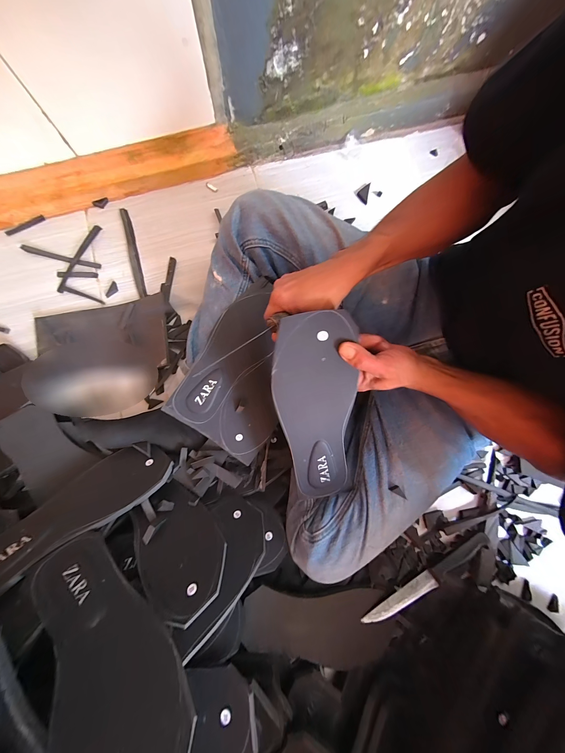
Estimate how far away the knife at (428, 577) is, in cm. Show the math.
Edge pixels: (364, 623), (487, 536)
Physical span across the line of sight ≈ 25.6 cm
Span in the image = sqrt((487 - 364)^2 + (623 - 536)^2) = 151 px
Focal length ≈ 250 px
Depth = focal length * physical span / span in the image = 250 * 25.6 / 151 = 42.4 cm
